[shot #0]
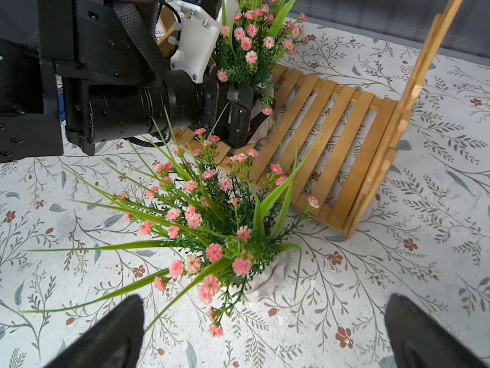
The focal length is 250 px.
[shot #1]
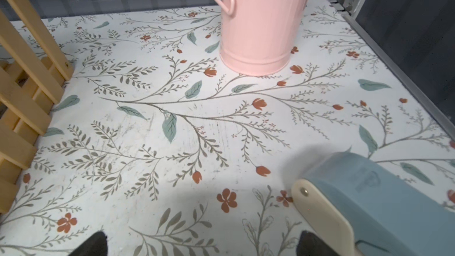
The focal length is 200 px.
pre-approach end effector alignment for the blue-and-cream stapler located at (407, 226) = Right by 0.103 m, up by 0.002 m
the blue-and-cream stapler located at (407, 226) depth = 0.102 m
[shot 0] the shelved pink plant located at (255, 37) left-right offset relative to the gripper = Left by 0.020 m
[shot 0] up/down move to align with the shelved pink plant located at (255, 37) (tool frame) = Up by 0.086 m
